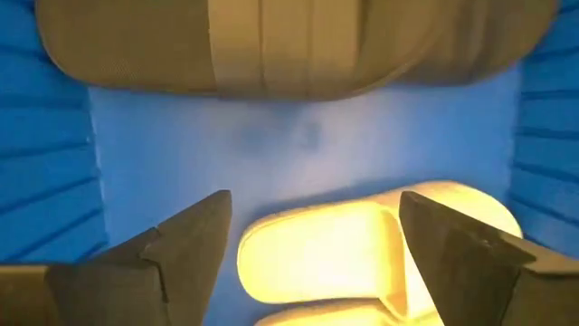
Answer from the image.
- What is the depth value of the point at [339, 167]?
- approximately 0.273 meters
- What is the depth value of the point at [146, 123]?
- approximately 0.263 meters
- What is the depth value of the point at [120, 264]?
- approximately 0.054 meters
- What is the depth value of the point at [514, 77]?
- approximately 0.259 meters
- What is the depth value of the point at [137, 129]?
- approximately 0.263 meters
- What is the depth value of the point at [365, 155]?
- approximately 0.272 meters
